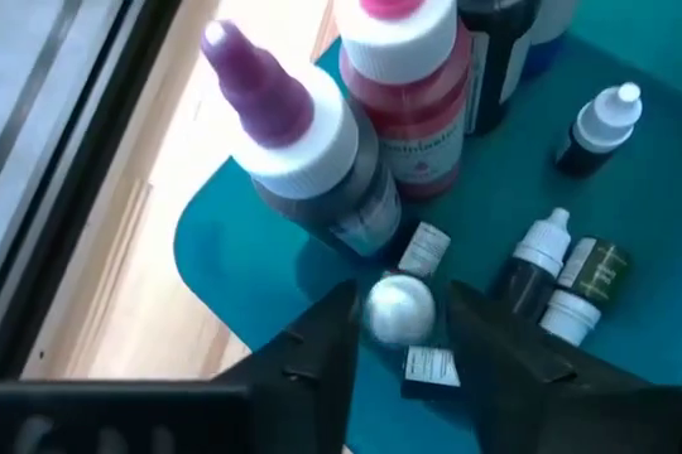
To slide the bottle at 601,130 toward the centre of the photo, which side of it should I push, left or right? Right
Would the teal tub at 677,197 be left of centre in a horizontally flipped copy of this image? Yes
